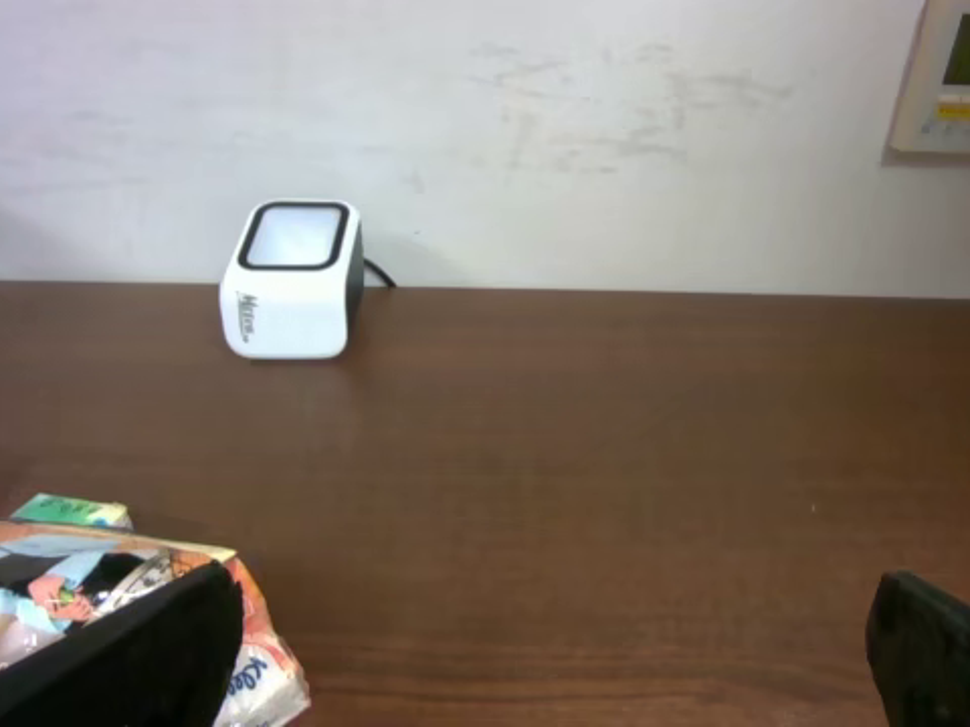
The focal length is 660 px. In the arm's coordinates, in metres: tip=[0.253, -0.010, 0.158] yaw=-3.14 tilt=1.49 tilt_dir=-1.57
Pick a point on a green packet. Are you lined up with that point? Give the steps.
Green packet: pixel (83, 507)
Going straight down, the gripper lands: below the image
Gap right in the image ≈ -0.219 m
Gap up in the image ≈ 0.167 m
Image right, in the arm's axes = (cos(yaw), sin(yaw)) = (cos(-3.14), sin(-3.14)) = (-1.000, -0.002)
Image up, in the arm's axes = (-sin(yaw), cos(yaw)) = (0.002, -1.000)
Move = gap right × image right + gap up × image up = -0.219 × (-1.000, -0.002) + 0.167 × (0.002, -1.000) = (0.219, -0.167) m
New position = tip + move = (0.253, -0.010) + (0.219, -0.167) = (0.472, -0.177) m
Distance to move = √(0.219² + (-0.167)²) = 0.275 m
Lined up (within 0.02 m)? 0.275 ≥ 0.02, so no
